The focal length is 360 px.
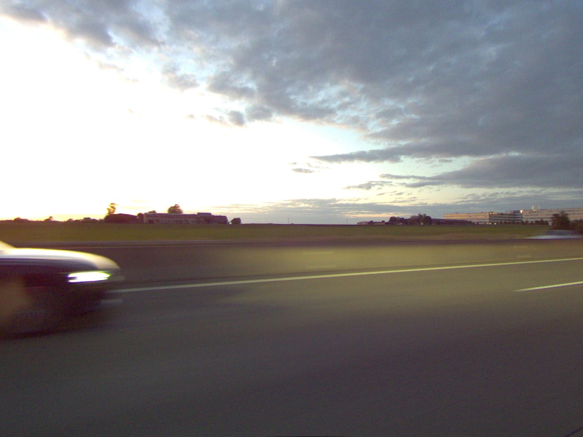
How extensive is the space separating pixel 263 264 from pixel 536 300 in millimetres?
6474

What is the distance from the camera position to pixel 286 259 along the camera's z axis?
408 inches

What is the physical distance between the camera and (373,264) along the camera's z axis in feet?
38.0

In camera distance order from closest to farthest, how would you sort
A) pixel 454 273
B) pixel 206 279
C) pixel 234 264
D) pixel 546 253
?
pixel 206 279
pixel 234 264
pixel 454 273
pixel 546 253

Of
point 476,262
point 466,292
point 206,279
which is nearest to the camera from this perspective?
point 466,292

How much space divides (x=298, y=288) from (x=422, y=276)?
13.2ft

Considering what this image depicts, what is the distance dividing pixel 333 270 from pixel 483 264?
6372mm

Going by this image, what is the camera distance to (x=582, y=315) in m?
5.89

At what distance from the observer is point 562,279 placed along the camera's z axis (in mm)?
9654

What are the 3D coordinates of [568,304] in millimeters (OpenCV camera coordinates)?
(5378, 1603, 6663)

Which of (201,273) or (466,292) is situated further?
(201,273)

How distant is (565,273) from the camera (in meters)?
11.1

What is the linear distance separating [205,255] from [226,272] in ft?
2.26

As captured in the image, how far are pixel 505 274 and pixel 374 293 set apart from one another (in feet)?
19.2

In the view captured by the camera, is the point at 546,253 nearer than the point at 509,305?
No

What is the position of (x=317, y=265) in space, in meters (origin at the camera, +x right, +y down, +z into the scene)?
(0.77, 1.33, 10.68)

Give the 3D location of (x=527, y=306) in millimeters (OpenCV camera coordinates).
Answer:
(4371, 1561, 6420)

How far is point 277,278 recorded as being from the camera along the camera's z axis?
9131 millimetres

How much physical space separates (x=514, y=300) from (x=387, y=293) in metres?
2.49

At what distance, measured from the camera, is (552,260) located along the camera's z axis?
14861 millimetres

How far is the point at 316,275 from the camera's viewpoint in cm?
973

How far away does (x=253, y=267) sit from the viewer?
9.80 metres

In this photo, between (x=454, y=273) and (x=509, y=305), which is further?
(x=454, y=273)
